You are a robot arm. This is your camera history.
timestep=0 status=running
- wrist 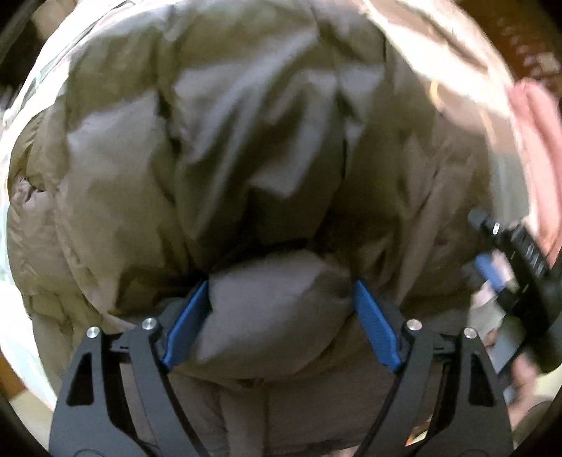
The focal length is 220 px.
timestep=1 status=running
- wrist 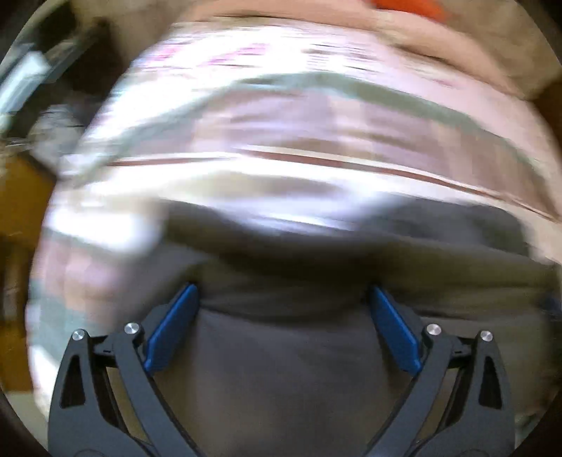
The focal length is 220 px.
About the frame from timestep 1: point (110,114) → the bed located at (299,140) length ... 0.40 meters
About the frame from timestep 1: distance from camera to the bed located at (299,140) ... 0.25 meters
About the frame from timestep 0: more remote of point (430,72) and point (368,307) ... point (430,72)
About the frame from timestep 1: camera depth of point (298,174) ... 0.24 meters
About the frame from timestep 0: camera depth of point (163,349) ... 0.06 meters
